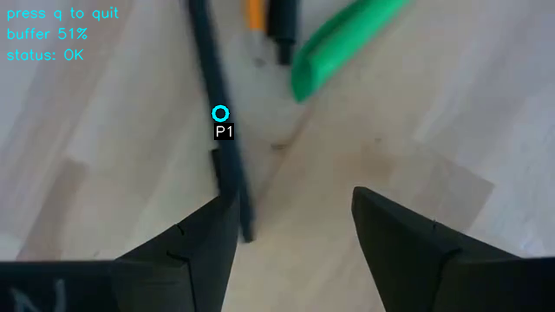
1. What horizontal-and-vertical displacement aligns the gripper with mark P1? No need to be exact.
Aiming the tool tip at mark P1 without moving forward requires 34mm left and 31mm up.
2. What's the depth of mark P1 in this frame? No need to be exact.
From where the picture was taken, mark P1 is about 120mm away.
